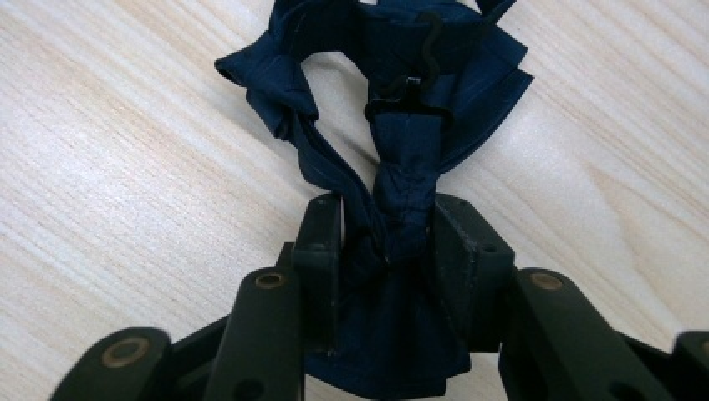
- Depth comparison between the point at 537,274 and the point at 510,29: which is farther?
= point at 510,29
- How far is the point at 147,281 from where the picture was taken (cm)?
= 10.9
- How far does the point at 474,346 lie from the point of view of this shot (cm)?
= 7.5
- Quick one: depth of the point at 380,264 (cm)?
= 9.1
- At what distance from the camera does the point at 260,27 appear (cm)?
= 10.9
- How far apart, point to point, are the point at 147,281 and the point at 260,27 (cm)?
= 8.4
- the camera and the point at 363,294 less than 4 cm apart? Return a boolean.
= false
